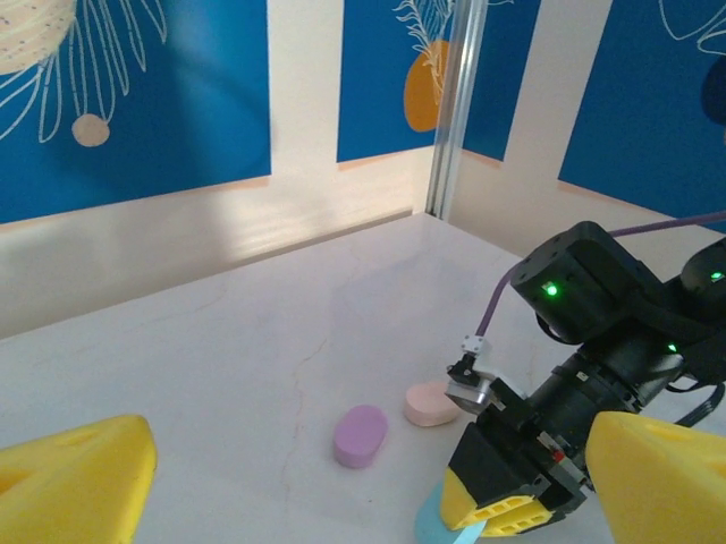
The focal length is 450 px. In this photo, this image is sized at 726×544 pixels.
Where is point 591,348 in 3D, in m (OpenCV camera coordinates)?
(0.159, 0.055, 0.310)

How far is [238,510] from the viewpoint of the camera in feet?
1.16

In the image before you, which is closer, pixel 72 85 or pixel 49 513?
pixel 49 513

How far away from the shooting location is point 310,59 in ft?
2.09

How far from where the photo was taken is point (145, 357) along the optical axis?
1.618ft

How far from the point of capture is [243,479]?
376mm

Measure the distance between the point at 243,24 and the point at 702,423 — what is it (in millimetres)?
703

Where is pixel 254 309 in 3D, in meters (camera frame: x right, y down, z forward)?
(-0.144, 0.053, 0.587)

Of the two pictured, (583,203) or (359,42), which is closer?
(359,42)

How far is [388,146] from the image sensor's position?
81.8 centimetres

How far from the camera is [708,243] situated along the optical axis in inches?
24.72

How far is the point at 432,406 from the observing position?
44.1cm

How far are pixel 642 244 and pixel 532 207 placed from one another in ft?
0.63

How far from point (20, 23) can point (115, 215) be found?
8.32 inches

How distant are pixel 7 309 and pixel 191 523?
358 mm

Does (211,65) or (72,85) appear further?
(211,65)

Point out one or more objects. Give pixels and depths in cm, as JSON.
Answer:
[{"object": "purple case", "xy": [361, 438], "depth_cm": 39.5}, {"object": "peach case", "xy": [429, 404], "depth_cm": 44.3}]

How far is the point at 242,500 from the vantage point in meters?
0.36
